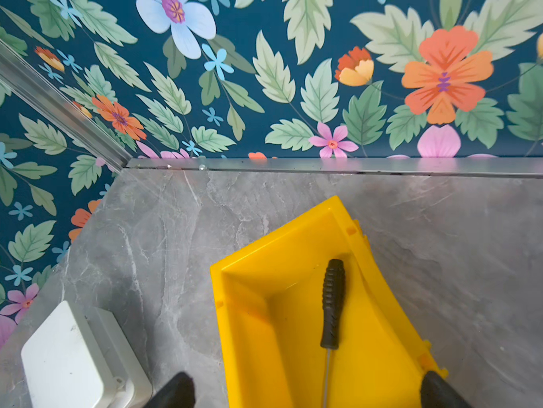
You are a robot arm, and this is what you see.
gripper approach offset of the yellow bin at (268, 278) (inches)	6
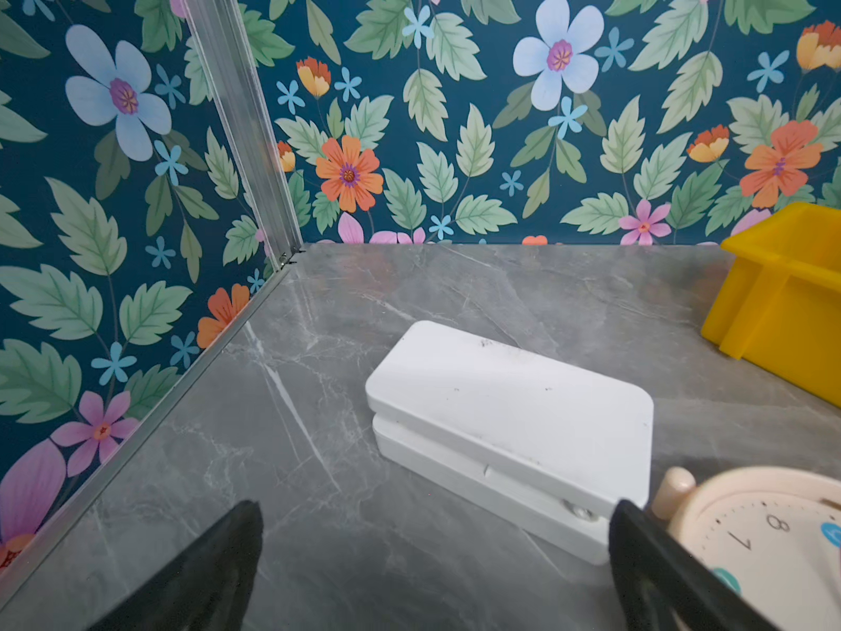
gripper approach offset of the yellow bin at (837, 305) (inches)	5
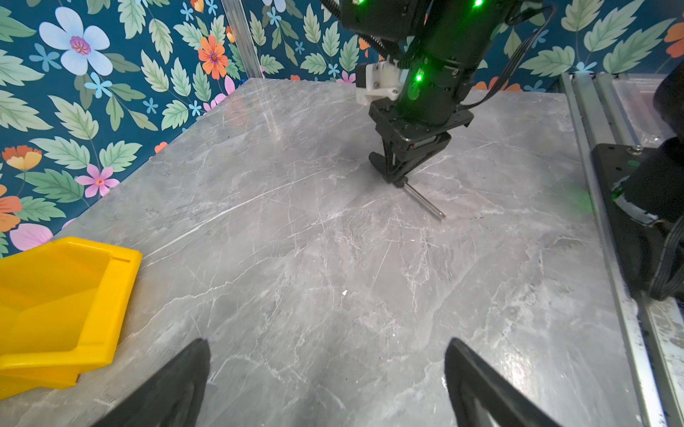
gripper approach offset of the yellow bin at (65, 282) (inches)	7
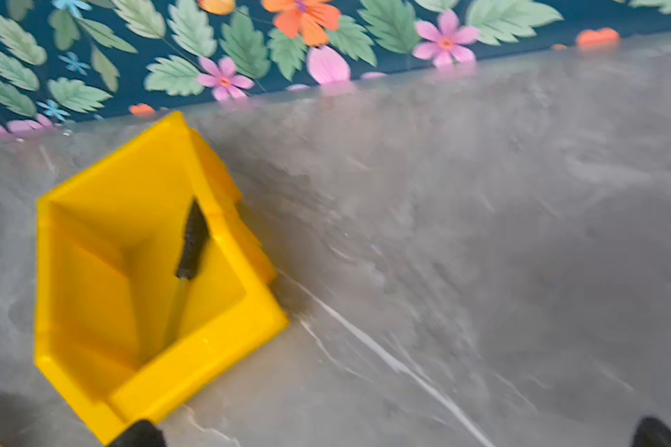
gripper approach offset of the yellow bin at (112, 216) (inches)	10
